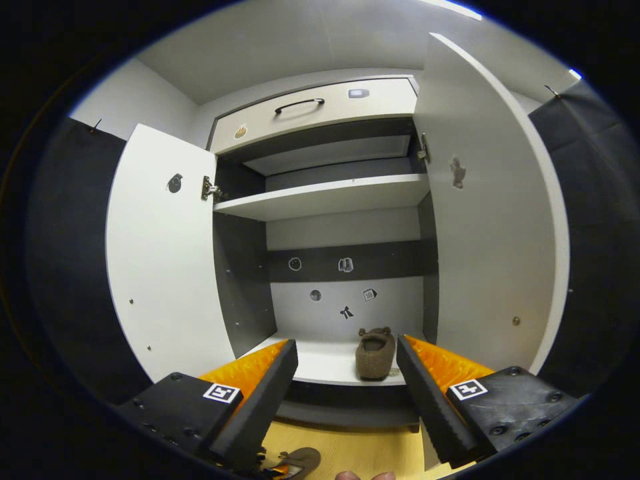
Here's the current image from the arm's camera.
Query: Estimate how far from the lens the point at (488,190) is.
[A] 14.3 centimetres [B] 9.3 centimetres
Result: [A] 14.3 centimetres
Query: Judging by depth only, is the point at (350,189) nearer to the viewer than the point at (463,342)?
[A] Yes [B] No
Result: [B] No
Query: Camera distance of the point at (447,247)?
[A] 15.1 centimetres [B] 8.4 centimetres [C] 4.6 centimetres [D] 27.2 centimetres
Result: [D] 27.2 centimetres
